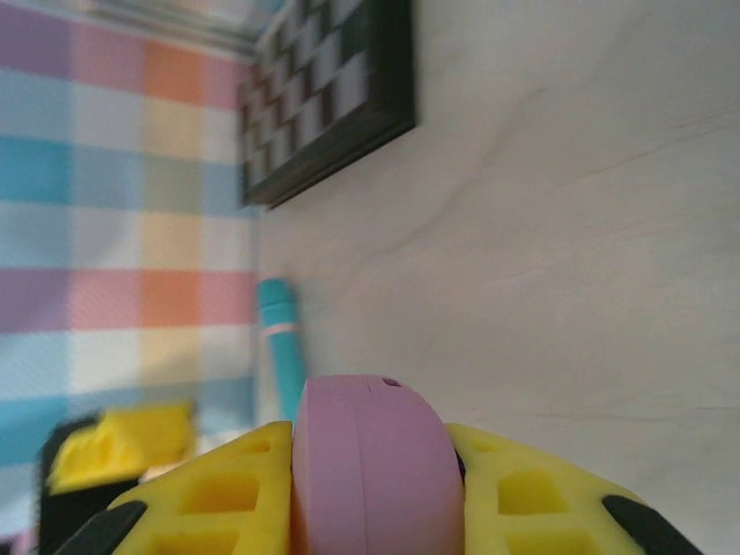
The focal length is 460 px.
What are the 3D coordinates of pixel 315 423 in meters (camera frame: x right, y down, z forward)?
(-0.008, 0.025, 0.078)

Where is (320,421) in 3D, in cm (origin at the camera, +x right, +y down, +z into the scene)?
(-0.8, 2.4, 7.8)

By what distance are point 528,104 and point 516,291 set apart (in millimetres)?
109

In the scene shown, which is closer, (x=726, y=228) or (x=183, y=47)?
(x=726, y=228)

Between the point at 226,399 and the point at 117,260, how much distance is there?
271 mm

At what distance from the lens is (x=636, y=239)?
20.8 cm

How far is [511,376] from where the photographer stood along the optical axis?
271 mm

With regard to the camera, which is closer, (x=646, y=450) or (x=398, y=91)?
(x=646, y=450)

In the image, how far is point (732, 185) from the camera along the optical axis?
0.579ft

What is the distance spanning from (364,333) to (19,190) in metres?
0.52

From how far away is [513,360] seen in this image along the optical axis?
270 millimetres

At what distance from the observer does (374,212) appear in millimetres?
408

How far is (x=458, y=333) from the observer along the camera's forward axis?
0.31m

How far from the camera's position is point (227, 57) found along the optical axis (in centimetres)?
74.5

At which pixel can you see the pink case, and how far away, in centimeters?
(370, 461), 7.2 centimeters

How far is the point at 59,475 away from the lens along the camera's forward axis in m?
0.17

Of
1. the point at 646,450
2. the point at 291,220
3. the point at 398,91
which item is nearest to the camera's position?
the point at 646,450

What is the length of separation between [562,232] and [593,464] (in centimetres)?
11.9
